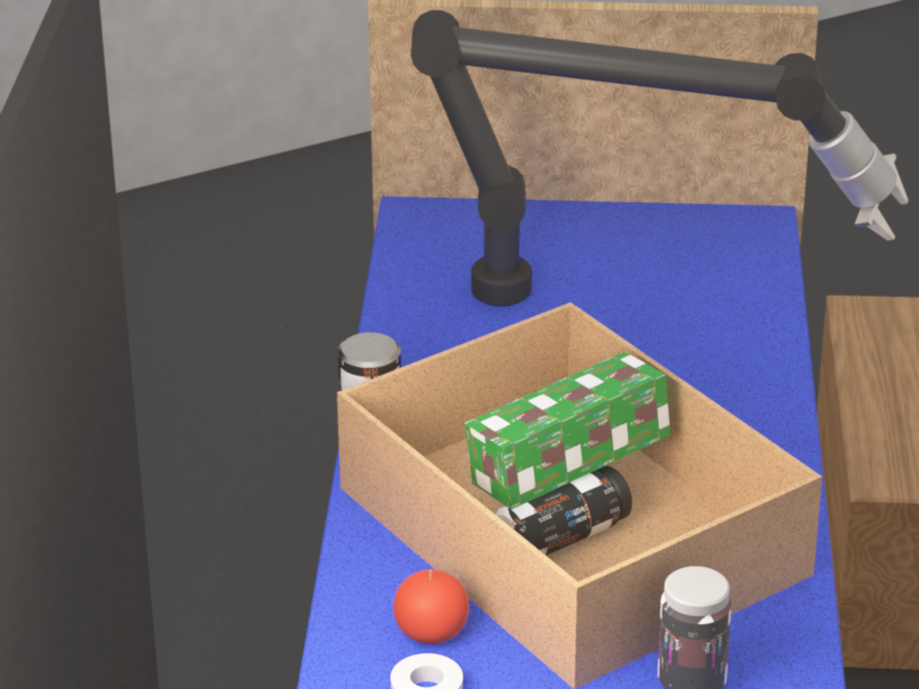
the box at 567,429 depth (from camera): 8 feet
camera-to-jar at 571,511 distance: 8 feet
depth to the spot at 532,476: 8 feet
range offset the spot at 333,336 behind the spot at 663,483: 7 feet
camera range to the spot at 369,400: 9 feet
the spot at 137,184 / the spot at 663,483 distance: 9 feet
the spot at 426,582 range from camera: 8 feet
